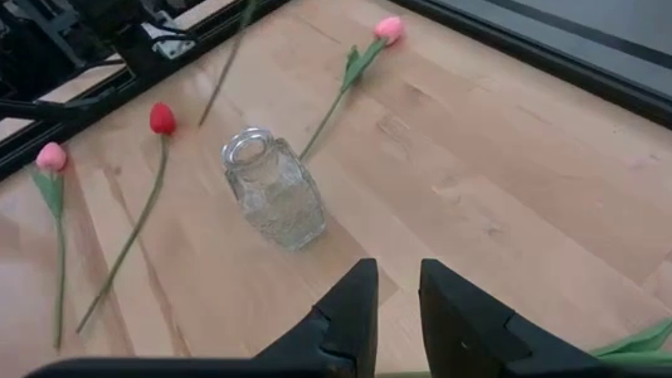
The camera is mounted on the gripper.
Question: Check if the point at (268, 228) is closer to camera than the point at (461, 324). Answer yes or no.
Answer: no

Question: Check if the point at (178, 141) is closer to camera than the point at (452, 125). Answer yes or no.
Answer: no

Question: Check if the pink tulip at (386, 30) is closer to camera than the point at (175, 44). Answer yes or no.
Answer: yes

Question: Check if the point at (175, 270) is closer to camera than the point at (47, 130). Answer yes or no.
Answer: yes

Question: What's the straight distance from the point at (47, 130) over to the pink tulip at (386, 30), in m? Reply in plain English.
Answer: ~0.556 metres

